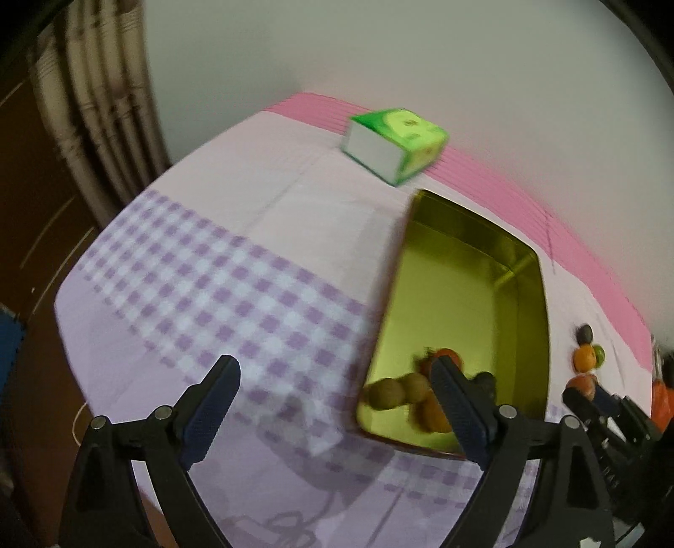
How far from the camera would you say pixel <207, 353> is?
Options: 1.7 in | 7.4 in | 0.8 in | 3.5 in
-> 7.4 in
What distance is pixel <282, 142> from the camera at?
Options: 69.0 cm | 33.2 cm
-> 33.2 cm
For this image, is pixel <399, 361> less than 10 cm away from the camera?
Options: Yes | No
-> No
